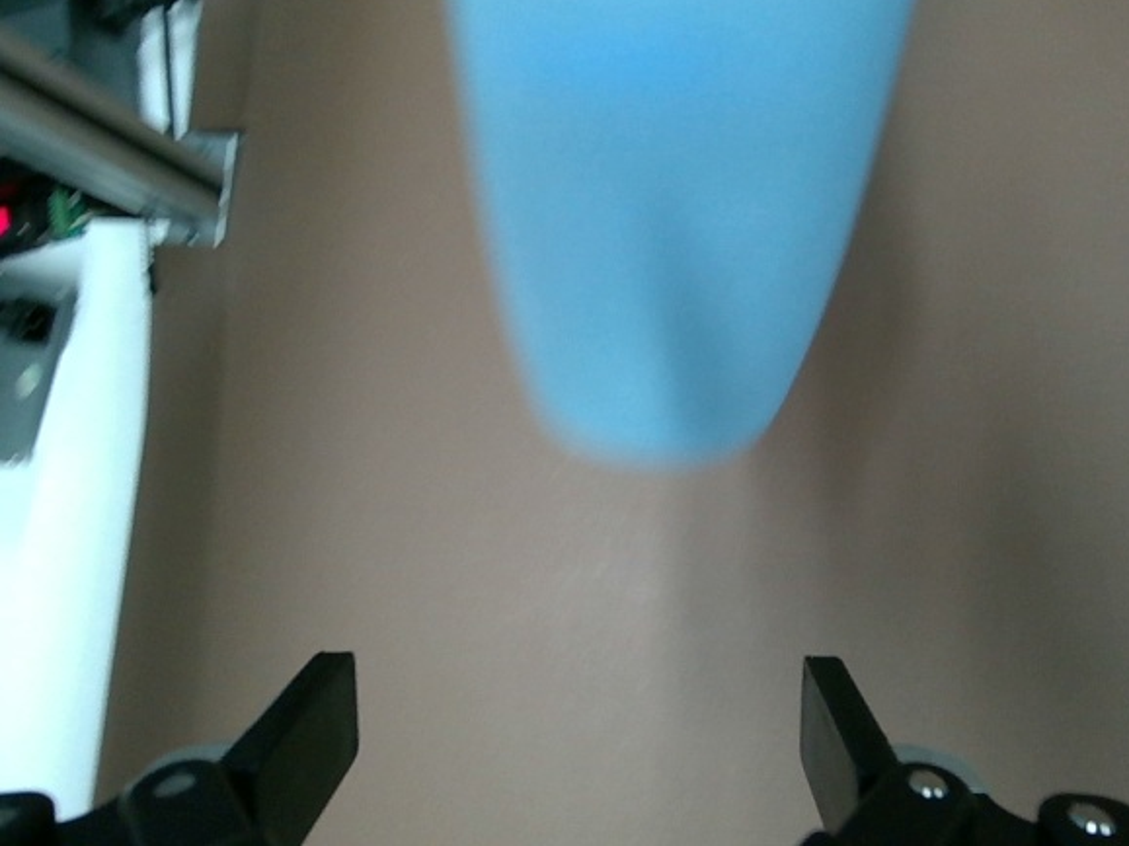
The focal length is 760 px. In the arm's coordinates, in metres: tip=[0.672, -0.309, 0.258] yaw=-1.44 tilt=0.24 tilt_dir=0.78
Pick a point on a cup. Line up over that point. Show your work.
Cup: pixel (673, 184)
Spot straight below the gripper: (683, 544)
Error right in the picture: about 0.020 m
Error up in the picture: about 0.122 m
Picture right, in the arm's axes = (cos(yaw), sin(yaw)) = (cos(-1.44), sin(-1.44)) = (0.130, -0.991)
Picture up, in the arm's axes = (-sin(yaw), cos(yaw)) = (0.991, 0.130)
Move = error right * picture right + error up * picture up = 0.020 * (0.130, -0.991) + 0.122 * (0.991, 0.130) = (0.124, -0.004) m
Goal = tip + move = (0.672, -0.309) + (0.124, -0.004) = (0.796, -0.313) m
Length of the move = sqrt(0.124^2 + (-0.004)^2) = 0.124 m
Lined up already (within 0.02 m)? 0.124 >= 0.02, so no
